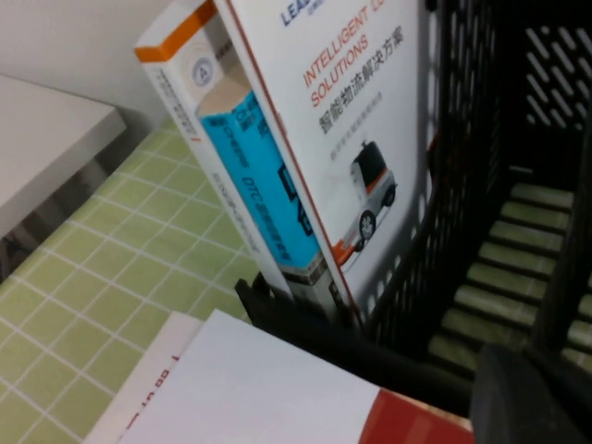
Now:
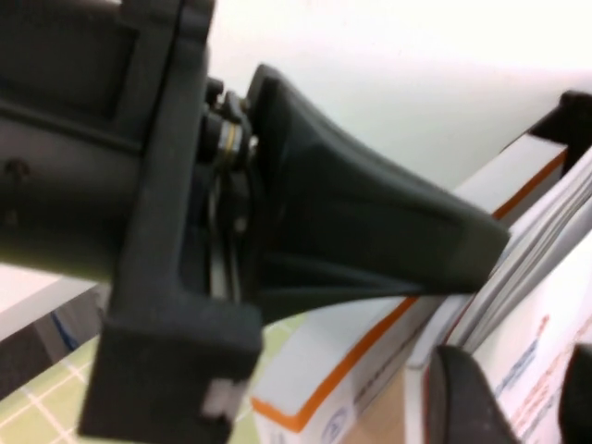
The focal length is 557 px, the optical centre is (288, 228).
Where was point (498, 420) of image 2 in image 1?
on the gripper
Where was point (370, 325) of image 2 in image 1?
out of view
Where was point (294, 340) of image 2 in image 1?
[161, 17]
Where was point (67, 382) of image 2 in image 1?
[73, 233]
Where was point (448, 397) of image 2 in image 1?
on the gripper
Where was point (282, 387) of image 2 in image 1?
[153, 37]
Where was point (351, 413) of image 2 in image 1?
[216, 66]
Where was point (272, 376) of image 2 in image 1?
[146, 35]
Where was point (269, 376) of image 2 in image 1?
[144, 35]
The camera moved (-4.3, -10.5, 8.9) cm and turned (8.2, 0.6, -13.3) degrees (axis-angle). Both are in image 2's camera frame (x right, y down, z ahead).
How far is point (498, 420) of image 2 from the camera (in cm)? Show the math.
Same point in image 1: it moves with the camera, so can't triangulate
Estimated depth ≈ 8.2 cm
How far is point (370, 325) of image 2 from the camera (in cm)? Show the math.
Same point in image 1: out of view, so can't triangulate
Estimated depth ≈ 17.9 cm
